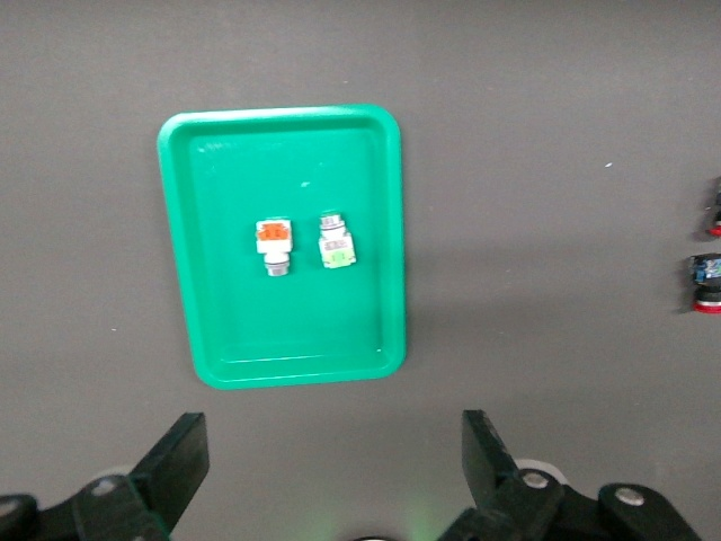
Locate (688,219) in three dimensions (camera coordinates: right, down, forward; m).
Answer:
(0.424, -0.073, 0.564)

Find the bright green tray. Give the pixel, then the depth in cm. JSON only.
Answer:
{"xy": [283, 370], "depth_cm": 56.5}

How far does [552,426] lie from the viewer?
0.636 metres

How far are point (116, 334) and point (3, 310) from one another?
13.4 cm

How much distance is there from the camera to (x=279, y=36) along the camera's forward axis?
47.3 centimetres

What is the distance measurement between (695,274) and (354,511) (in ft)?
1.915

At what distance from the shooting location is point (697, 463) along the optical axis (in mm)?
674

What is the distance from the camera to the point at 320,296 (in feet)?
1.825

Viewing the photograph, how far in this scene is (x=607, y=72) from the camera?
1.664ft

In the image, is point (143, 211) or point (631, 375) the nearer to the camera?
point (143, 211)

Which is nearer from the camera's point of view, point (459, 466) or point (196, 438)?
point (196, 438)

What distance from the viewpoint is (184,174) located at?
1.620ft

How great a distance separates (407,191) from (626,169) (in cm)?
27.8

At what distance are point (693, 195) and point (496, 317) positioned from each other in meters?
0.294

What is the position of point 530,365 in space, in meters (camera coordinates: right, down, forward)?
(0.231, 0.126, 0.606)

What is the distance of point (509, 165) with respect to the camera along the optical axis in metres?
0.529

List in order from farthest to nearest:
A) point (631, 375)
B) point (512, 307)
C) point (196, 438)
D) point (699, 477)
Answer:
point (699, 477)
point (631, 375)
point (512, 307)
point (196, 438)

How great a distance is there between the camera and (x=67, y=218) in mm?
508
